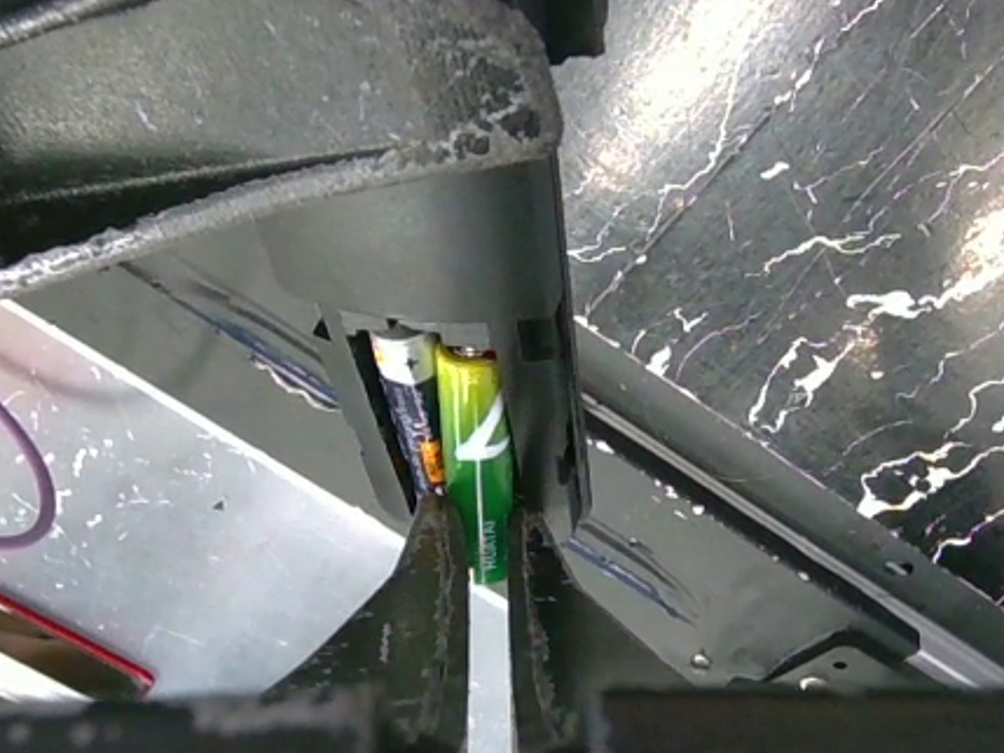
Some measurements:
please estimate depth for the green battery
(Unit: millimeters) 128
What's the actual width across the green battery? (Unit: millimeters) 10
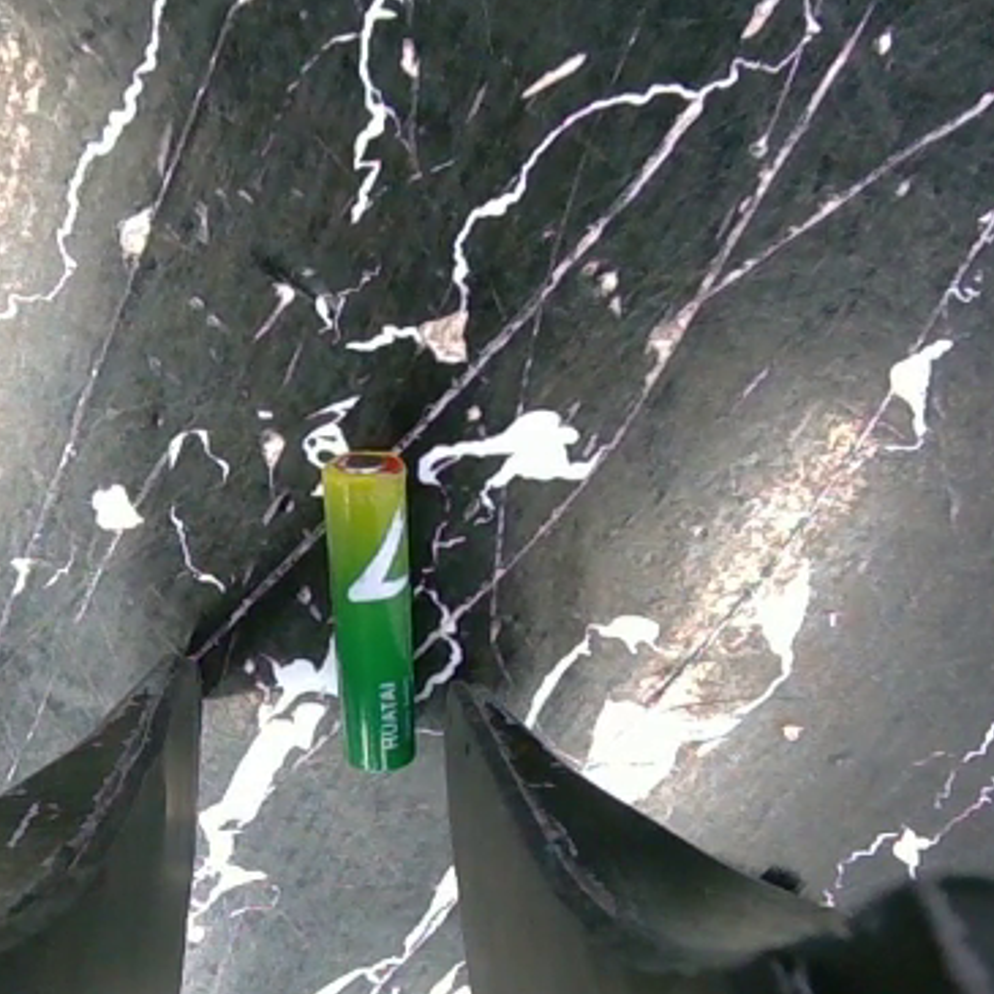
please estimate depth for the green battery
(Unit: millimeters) 130
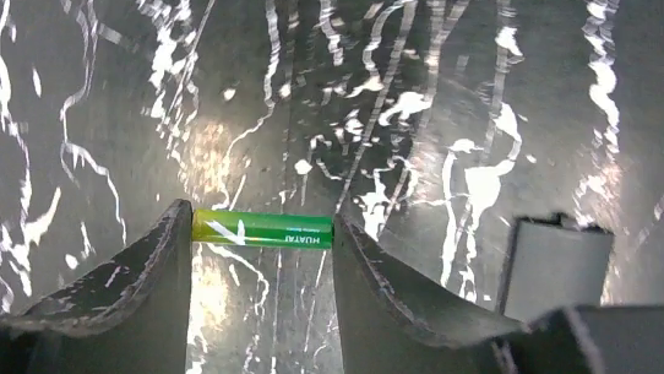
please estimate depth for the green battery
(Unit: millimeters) 123
